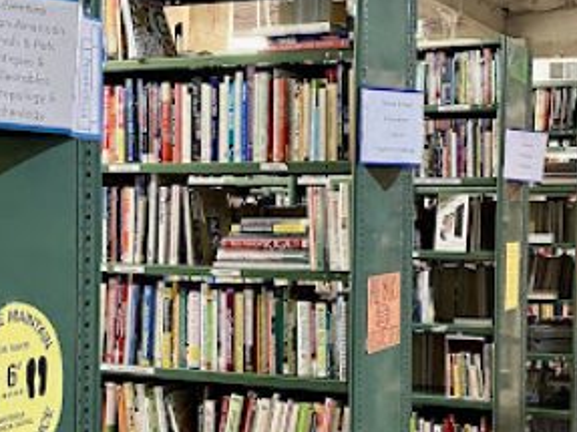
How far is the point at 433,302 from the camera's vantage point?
18.1 ft

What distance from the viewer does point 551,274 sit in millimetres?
6838

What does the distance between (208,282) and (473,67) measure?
2035 mm

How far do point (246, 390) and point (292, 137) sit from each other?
86 centimetres

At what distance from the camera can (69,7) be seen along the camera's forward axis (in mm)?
2150

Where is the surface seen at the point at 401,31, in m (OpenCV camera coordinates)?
(0.37, -0.60, 4.06)

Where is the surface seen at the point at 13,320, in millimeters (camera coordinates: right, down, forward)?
(-479, 182, 2136)

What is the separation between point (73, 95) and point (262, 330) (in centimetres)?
192

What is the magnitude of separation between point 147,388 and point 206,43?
17.5 feet

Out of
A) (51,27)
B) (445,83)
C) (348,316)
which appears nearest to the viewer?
(51,27)

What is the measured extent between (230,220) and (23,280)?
208 cm

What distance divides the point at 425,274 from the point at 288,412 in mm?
1627

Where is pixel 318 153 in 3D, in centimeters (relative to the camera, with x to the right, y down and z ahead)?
(9, -20, 392)

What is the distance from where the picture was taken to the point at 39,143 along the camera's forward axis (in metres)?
2.20

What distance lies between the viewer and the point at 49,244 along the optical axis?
2232 millimetres

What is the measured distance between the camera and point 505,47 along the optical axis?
544cm

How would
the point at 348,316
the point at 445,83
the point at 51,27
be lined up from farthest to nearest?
the point at 445,83, the point at 348,316, the point at 51,27

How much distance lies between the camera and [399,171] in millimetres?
4092

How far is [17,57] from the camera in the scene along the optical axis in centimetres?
206

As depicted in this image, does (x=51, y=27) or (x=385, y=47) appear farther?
(x=385, y=47)

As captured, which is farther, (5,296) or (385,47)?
(385,47)

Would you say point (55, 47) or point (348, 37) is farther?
point (348, 37)

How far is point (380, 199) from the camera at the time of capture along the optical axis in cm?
393
